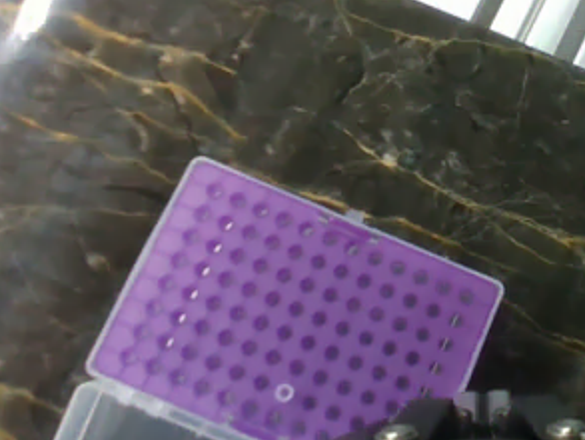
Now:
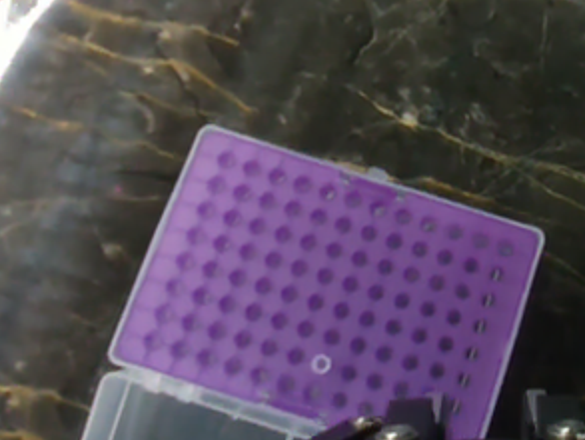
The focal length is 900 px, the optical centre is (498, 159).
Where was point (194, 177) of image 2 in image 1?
[183, 203]
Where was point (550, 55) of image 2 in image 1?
[526, 111]
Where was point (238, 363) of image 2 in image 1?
[207, 384]
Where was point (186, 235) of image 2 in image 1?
[170, 258]
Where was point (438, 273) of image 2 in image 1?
[402, 314]
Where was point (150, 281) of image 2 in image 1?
[132, 299]
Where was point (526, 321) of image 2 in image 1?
[480, 361]
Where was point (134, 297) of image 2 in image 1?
[116, 313]
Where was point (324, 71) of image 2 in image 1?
[313, 107]
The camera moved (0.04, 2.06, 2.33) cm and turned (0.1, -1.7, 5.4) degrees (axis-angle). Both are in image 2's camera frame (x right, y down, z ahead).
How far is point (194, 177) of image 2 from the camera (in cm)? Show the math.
In image 1: (183, 203)
Lens distortion: small
Without the rotation = (183, 203) rotated by (-0.1, 1.7, -5.4) degrees = (218, 232)
Disparity in y = 232 − 177 = 55 px
Pixels from centre = 232 − 159 = 73 px
Depth = (focal length × move down − pixels from centre × move ahead) / disparity = (900 × 2.06 − 73 × 2.33) / 55 = (1854 − 170.09) / 55 = 1683.91 / 55 = 30.6 cm
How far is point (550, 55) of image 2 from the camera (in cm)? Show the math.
In image 1: (526, 111)
Lens distortion: small
Without the rotation = (526, 111) rotated by (-0.1, 1.7, -5.4) degrees = (548, 109)
Disparity in y = 109 − 55 = 54 px
Pixels from centre = 109 − 159 = -50 px
Depth = (focal length × move down − pixels from centre × move ahead) / disparity = (900 × 2.06 − (-50) × 2.33) / 54 = (1854 − (-116.5)) / 54 = 1970.5 / 54 = 36.5 cm
